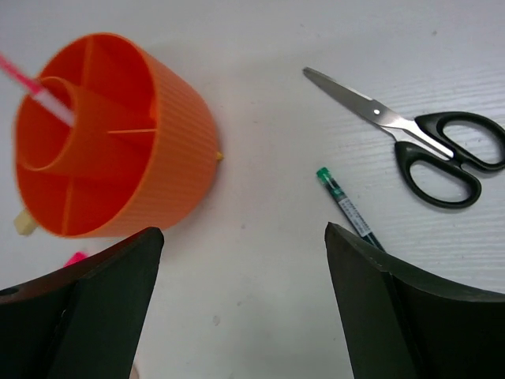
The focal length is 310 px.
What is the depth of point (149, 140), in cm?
21.3
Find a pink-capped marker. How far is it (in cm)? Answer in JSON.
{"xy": [39, 94], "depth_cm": 19.9}
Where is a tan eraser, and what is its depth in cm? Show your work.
Location: (25, 224)
Opposite edges: (18, 215), (31, 232)
Apparent size = √((31 - 18)² + (232 - 215)²) = 21 px
Real size ≈ 2.5 cm
Depth = focal length × real size / apparent size = 310 × 2.5 / 21 = 36.9 cm
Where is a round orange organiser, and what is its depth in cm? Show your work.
Location: (132, 166)
Opposite edges: (116, 35), (116, 235)
Apparent size = 235 - 35 = 200 px
Real size ≈ 13.9 cm
Depth = focal length × real size / apparent size = 310 × 13.9 / 200 = 21.5 cm
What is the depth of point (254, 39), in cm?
28.1
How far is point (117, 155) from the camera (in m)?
0.22
